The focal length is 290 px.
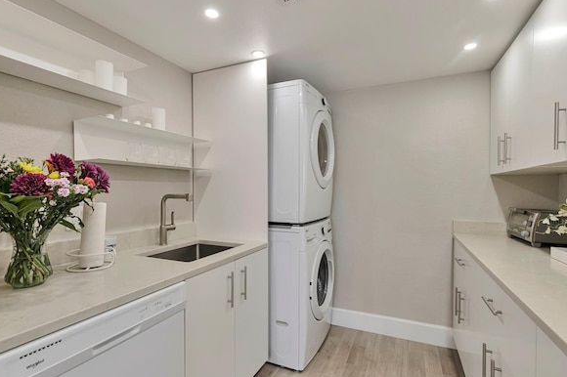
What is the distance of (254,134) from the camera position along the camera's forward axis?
6.80 ft

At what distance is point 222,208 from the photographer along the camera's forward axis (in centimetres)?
220

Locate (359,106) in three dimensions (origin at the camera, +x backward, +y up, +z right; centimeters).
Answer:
(-270, 76, 70)

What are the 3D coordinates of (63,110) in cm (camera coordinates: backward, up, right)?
(-149, 40, -112)

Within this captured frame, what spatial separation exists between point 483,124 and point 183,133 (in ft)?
7.74

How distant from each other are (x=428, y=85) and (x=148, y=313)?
8.46 ft

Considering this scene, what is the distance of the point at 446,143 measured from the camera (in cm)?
240

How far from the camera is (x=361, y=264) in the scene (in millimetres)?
2676

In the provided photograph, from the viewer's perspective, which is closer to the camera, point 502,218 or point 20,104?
point 20,104

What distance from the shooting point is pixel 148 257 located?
5.24 feet

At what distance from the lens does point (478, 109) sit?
2304 mm

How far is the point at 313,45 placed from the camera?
188cm

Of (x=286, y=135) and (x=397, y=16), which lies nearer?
(x=397, y=16)

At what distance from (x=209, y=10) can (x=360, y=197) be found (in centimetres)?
190

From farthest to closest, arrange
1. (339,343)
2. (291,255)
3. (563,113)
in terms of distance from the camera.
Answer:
(339,343), (291,255), (563,113)

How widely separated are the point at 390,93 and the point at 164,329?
246cm

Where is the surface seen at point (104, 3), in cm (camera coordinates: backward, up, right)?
(-147, 93, -90)

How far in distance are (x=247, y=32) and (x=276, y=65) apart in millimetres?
515

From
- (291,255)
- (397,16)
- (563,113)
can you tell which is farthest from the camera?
(291,255)

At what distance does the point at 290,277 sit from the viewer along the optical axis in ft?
6.66

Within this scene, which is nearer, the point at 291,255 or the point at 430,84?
the point at 291,255

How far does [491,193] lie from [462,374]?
1.34 metres

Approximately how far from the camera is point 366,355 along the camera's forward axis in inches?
88.3
